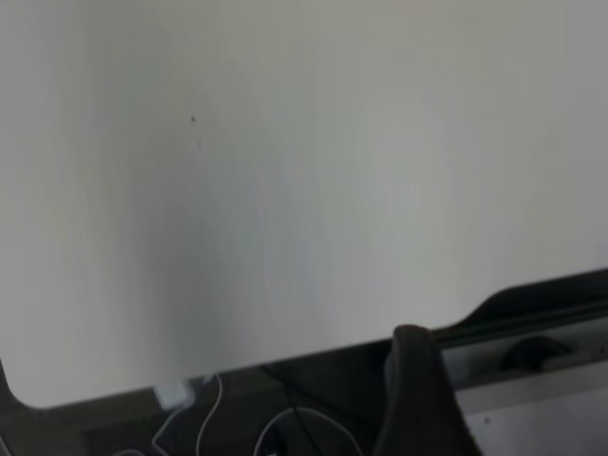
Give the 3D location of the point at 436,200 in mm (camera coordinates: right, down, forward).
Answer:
(110, -30, 508)

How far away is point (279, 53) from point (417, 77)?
4.69 inches

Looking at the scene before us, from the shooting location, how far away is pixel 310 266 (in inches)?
20.31

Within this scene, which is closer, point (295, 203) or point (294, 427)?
point (295, 203)

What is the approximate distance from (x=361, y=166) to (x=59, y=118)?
264 mm

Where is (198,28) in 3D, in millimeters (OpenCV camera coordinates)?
(-95, -175, 496)

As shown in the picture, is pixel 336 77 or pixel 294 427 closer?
pixel 336 77

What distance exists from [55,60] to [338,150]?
253 mm

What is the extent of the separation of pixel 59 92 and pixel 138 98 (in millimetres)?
67

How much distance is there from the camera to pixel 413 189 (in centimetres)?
50.8

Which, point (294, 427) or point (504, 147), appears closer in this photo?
point (504, 147)

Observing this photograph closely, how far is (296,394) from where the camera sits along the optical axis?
1.485 metres

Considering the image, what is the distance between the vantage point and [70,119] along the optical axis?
50.5 cm

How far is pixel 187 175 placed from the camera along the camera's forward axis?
50.9cm

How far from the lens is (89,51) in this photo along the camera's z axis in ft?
1.638

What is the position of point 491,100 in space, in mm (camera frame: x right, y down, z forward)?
(154, -115, 499)

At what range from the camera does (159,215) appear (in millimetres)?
513

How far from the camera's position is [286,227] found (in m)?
0.513

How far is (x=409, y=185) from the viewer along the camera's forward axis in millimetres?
507

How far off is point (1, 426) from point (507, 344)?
1260mm

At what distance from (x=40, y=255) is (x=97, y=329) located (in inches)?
3.23
